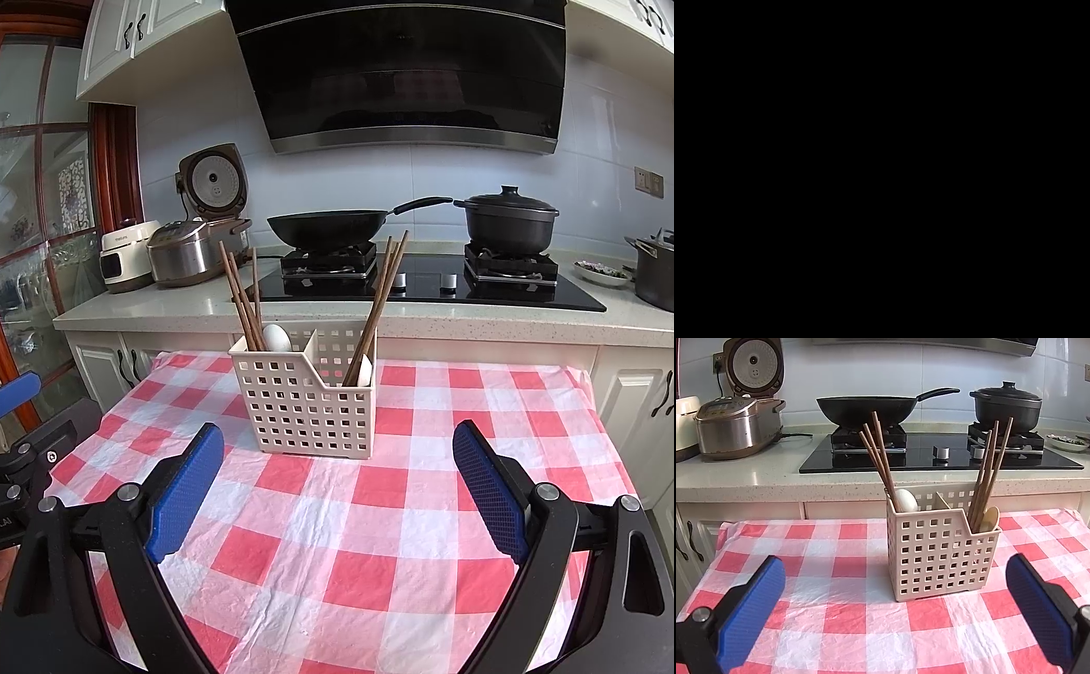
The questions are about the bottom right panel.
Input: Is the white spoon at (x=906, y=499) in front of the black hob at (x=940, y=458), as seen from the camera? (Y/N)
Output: Y
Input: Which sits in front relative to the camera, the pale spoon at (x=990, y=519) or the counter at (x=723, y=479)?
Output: The pale spoon is closer.
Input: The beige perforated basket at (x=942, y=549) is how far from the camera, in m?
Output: Maybe 0.337 m.
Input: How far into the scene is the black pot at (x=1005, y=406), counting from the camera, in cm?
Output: About 70.5 cm from the camera.
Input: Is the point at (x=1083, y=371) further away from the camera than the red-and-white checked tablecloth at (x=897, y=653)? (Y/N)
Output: Y
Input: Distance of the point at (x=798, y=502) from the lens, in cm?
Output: Somewhere near 57.4 cm.
